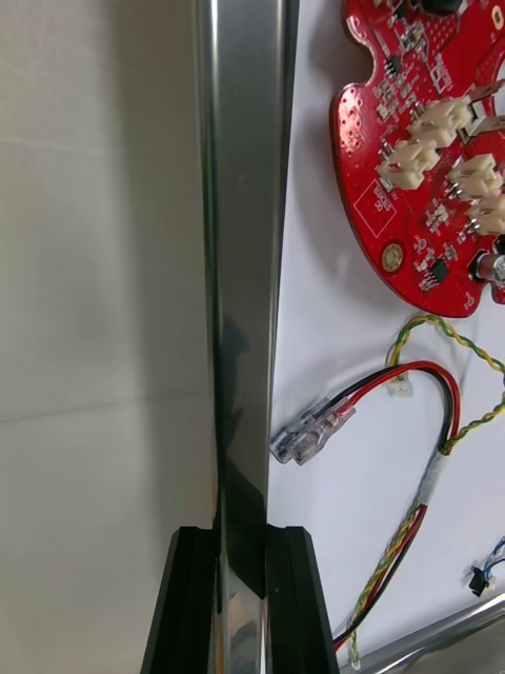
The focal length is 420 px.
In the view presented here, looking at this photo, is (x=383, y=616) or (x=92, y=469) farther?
(x=383, y=616)

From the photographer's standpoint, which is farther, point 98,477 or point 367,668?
point 367,668

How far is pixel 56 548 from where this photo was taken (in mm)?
159

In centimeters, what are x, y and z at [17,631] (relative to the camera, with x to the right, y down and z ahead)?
(-9.5, 12.4, 17.3)

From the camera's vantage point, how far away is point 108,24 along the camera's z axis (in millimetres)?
97

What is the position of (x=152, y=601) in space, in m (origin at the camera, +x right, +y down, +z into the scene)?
(-0.042, 0.122, 0.188)

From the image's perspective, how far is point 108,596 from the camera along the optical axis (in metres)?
0.179

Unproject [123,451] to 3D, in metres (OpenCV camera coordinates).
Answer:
(-0.043, 0.041, 0.149)

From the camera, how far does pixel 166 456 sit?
155mm

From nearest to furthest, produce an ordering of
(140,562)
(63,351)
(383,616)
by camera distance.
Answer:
(63,351) < (140,562) < (383,616)

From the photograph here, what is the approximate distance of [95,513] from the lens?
0.157 metres

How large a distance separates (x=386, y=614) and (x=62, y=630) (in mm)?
195

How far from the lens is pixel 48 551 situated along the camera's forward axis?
0.522 ft

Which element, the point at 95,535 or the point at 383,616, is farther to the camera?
the point at 383,616

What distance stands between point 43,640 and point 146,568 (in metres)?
0.057

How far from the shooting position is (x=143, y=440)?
0.149 m

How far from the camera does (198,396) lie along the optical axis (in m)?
0.148

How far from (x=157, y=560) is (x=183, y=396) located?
83 millimetres

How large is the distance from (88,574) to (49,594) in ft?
0.058

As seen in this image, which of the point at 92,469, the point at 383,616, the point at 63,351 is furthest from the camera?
the point at 383,616

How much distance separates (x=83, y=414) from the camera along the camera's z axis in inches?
5.44

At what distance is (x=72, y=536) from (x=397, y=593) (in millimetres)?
204

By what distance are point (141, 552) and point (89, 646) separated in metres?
0.062
